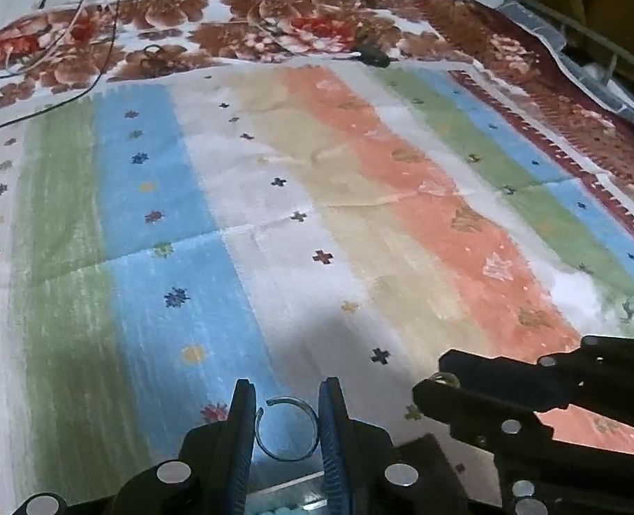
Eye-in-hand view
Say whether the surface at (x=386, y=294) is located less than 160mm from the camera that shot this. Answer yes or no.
No.
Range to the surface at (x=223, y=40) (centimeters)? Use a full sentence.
The z-distance from the camera to the surface at (x=223, y=40) is 77.5cm.
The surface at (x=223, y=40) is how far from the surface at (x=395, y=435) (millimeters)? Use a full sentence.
In the real scene, the surface at (x=395, y=435) and the surface at (x=223, y=40) are separated by 784mm, point to point.
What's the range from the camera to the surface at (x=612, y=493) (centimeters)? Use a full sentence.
The surface at (x=612, y=493) has a depth from the camera of 9.1cm.
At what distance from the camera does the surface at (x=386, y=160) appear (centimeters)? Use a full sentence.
The surface at (x=386, y=160) has a depth from the camera of 55.7cm.
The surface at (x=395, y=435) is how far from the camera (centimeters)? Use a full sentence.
From the lens, the surface at (x=395, y=435) is about 30.2cm away.
